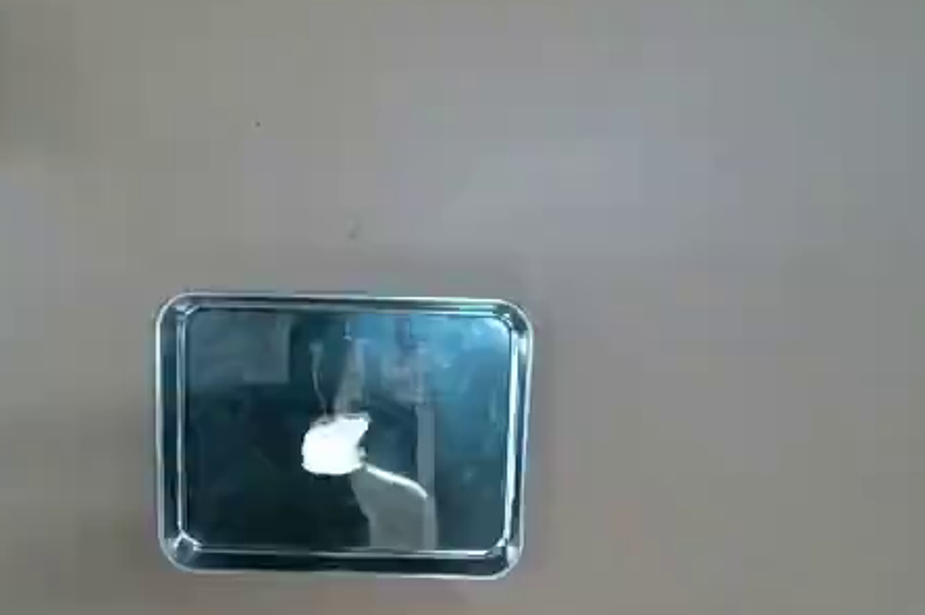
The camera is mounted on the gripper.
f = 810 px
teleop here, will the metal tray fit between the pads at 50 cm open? Yep
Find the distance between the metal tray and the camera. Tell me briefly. Depth: 59 cm.
